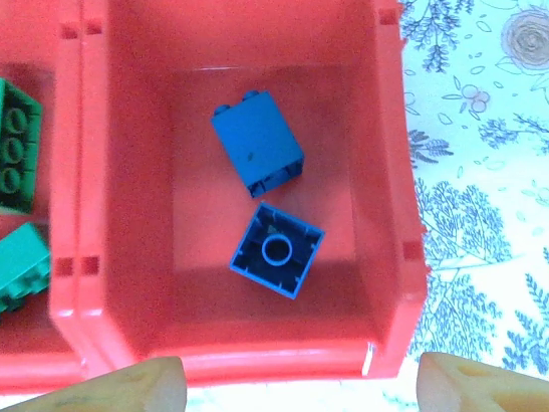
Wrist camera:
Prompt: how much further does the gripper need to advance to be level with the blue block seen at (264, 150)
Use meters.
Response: 0.113 meters

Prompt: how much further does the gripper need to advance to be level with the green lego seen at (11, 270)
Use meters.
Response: 0.084 meters

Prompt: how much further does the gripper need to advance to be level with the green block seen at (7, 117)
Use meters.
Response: 0.130 meters

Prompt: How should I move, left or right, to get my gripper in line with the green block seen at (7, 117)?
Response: left

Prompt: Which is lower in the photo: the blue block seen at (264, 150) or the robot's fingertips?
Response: the robot's fingertips

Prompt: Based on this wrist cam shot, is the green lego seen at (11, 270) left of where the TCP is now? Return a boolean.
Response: true

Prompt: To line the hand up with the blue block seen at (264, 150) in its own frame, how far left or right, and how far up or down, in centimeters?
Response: 1.6 centimeters to the left / 2.5 centimeters up

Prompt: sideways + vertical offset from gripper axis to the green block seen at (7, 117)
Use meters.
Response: 0.145 meters to the left / 0.038 meters up

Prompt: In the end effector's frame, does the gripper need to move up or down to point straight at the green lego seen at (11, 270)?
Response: down

